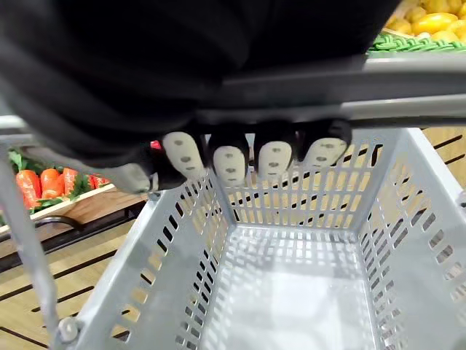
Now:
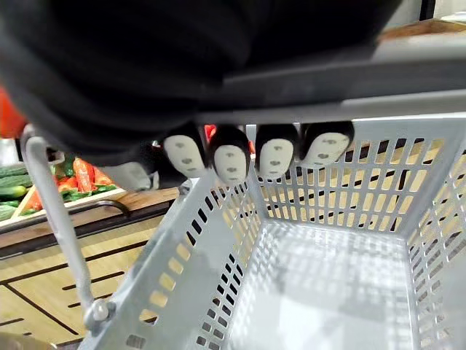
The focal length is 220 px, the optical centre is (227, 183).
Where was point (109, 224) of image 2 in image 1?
[60, 242]
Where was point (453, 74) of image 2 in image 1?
on the gripper
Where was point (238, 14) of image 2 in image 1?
on the gripper
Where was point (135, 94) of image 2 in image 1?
on the gripper
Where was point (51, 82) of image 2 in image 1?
on the gripper
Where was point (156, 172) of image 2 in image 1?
on the gripper
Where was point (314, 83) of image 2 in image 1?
on the gripper
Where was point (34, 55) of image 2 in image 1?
on the gripper
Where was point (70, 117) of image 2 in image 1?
on the gripper
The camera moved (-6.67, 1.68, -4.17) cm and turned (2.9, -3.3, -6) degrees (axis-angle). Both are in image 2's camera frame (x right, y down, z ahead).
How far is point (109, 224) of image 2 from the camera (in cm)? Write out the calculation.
Same point in image 1: (60, 242)
Lens distortion: small
Without the rotation = (60, 242) rotated by (-2.9, 3.3, 6) degrees = (72, 235)
Disparity in x = 72 - 109 = -37 px
Pixels from centre = 72 - 227 = -155 px
Depth = (focal length · move right - pixels from centre · move ahead) / disparity = (220 · (-6.67) - (-155) · (-4.17)) / (-37) = (-1467.4 - 646.35) / (-37) = -2113.75 / (-37) = 57.1 cm
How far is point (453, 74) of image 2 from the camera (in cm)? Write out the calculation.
Same point in image 1: it moves with the camera, so can't triangulate
Depth by eye ≈ 5.3 cm
